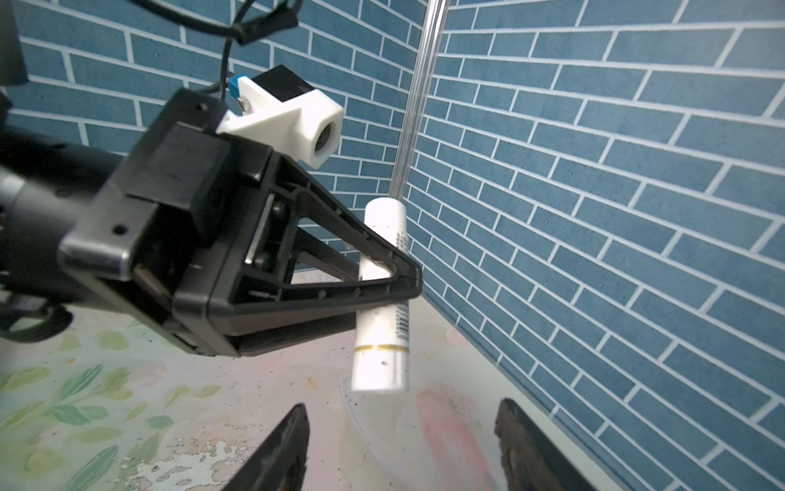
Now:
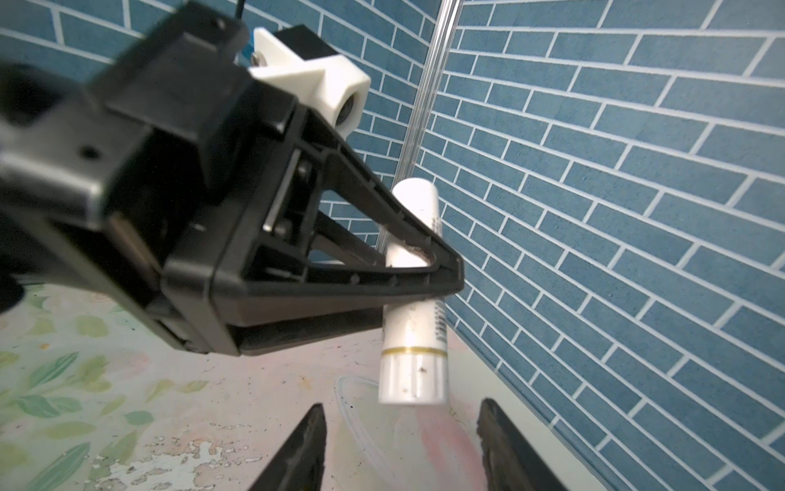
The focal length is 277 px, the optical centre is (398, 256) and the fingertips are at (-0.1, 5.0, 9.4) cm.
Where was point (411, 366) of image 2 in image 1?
[376, 360]
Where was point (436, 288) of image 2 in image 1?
[395, 295]
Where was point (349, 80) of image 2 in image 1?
[323, 114]
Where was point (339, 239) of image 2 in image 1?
[321, 254]
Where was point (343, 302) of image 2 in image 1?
[315, 312]
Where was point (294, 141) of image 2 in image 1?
[268, 187]
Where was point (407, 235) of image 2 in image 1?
[371, 252]
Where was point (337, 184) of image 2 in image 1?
[309, 213]
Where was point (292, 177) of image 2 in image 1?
[268, 217]
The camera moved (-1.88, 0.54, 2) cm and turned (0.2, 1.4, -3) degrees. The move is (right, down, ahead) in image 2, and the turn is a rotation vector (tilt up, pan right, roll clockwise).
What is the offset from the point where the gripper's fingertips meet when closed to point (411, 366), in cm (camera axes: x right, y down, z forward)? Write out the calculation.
In image 1: (376, 360)
Lens distortion: small
Corrected for the turn = (376, 360) rotated by (-0.2, -1.4, 3) degrees = (364, 360)
Parallax in x = 364 - 411 = -47 px
Pixels from centre = 364 - 398 = -34 px
Depth = (focal length * move right - pixels from centre * move ahead) / parallax = (277 * (-1.88) - (-34) * 2) / (-47) = (-520.76 - (-68)) / (-47) = -452.76 / (-47) = 9.6 cm
Right of the camera: about 0.4 cm
Down from the camera: about 3.6 cm
From the fingertips = (right, down, depth) - fingertips = (0.4, 3.6, 9.6) - (-0.1, 5.0, 9.4) = (0.5, -1.4, 0.2) cm
Between the fingers? maybe
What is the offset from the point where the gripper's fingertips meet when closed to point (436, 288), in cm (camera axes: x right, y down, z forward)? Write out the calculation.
In image 1: (395, 295)
Lens distortion: small
Corrected for the turn = (395, 295) rotated by (-0.2, -1.4, 3) degrees = (386, 296)
Parallax in x = 386 - 436 = -50 px
Pixels from centre = 386 - 398 = -12 px
Depth = (focal length * move right - pixels from centre * move ahead) / parallax = (277 * (-1.88) - (-12) * 2) / (-50) = (-520.76 - (-24)) / (-50) = -496.76 / (-50) = 9.9 cm
Right of the camera: about 1.3 cm
Down from the camera: about 1.0 cm
From the fingertips = (right, down, depth) - fingertips = (1.3, 1.0, 9.9) - (-0.1, 5.0, 9.4) = (1.4, -4.0, 0.5) cm
Between the fingers? no
